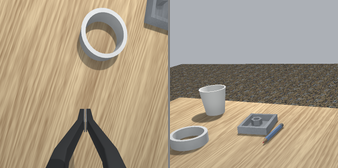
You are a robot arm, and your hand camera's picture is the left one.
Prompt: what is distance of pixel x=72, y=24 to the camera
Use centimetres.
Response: About 16.6 cm.

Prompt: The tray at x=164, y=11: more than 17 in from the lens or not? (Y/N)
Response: N

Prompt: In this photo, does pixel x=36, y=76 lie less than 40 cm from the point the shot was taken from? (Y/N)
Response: Y

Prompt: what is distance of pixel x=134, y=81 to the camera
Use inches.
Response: Maybe 7.7 in.

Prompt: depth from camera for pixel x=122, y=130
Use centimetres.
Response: 19.2 cm.

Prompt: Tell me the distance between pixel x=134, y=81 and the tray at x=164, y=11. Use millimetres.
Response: They're about 186 mm apart.

